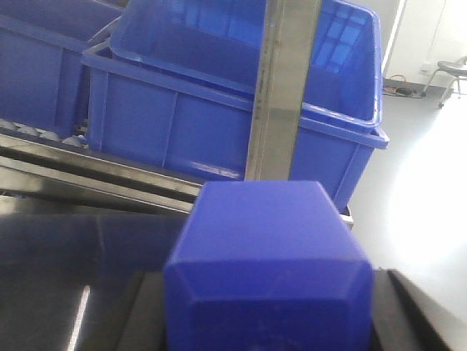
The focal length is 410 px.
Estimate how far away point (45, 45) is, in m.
0.64
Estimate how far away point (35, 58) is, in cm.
64.4
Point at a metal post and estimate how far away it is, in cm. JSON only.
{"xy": [289, 18], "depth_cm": 48.9}
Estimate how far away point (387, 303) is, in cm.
9.0
